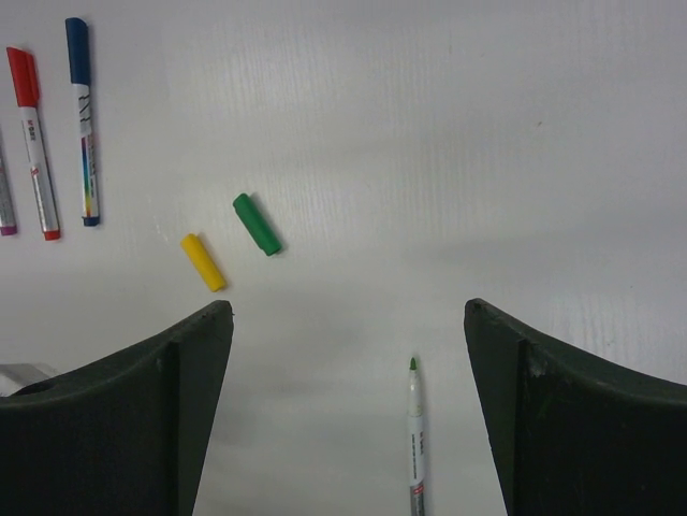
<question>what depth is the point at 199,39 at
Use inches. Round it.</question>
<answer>10 in.</answer>
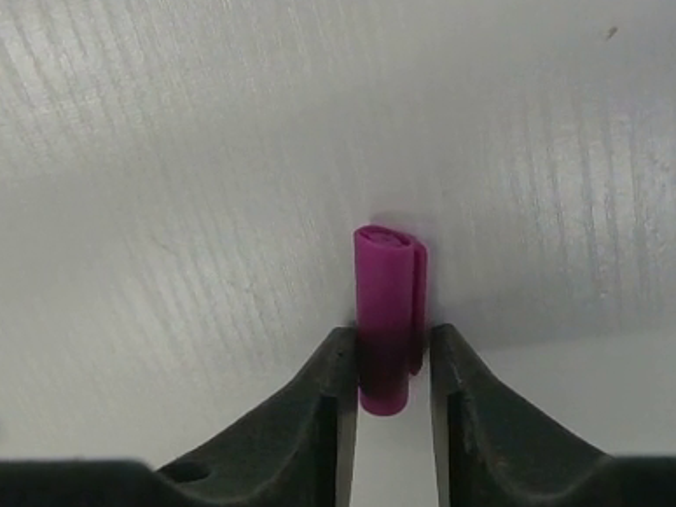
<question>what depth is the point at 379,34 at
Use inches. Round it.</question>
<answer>5 in.</answer>
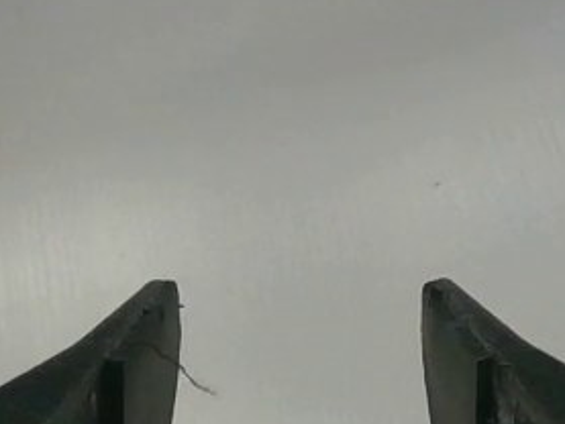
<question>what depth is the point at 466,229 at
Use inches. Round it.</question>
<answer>12 in.</answer>
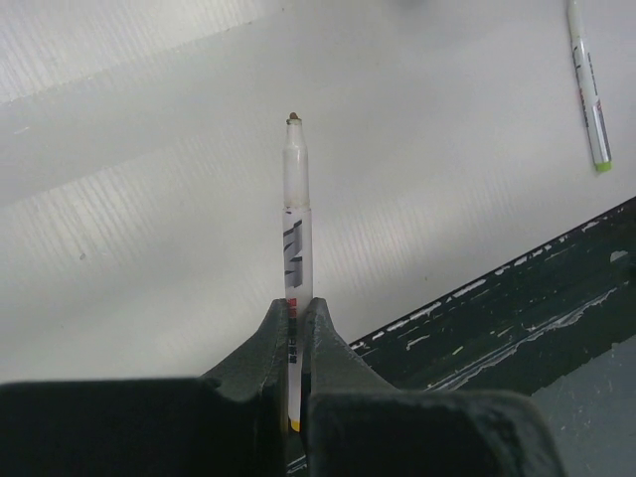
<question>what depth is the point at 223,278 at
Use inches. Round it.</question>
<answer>9 in.</answer>
